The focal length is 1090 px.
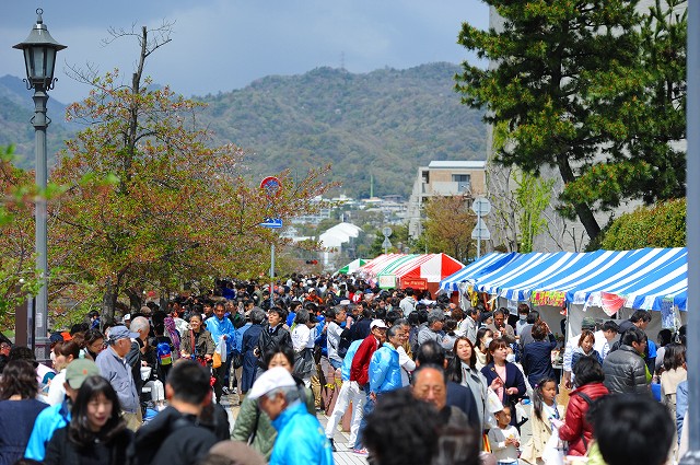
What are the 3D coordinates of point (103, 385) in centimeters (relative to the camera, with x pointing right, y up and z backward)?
(-136, -84, -600)

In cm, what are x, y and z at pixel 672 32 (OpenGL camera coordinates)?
(859, 534, -2898)

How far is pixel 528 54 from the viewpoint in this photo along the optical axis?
2844cm

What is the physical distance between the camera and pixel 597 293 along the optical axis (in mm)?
17672

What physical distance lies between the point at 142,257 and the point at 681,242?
11.4 meters

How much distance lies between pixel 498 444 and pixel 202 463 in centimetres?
549

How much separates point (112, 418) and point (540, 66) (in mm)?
24913

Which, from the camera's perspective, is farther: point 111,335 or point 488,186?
point 488,186

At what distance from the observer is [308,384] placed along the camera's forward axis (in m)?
15.7

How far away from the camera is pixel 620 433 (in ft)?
15.6

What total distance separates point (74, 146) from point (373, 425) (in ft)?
54.1

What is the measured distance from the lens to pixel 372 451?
462 centimetres

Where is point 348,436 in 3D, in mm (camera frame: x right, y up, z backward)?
(-22, -2710, -14484)

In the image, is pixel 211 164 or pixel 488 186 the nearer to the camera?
pixel 211 164

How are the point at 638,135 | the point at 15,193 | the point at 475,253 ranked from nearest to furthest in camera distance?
the point at 15,193 → the point at 638,135 → the point at 475,253

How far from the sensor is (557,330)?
2416cm

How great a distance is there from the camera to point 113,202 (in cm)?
1848

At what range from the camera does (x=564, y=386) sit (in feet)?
43.9

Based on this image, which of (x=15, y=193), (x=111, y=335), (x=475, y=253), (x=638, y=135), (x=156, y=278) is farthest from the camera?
(x=475, y=253)

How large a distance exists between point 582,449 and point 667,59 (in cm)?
2323

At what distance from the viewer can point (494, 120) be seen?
2995cm

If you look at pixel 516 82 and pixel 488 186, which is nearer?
pixel 516 82

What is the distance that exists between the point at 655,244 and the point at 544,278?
2938 millimetres
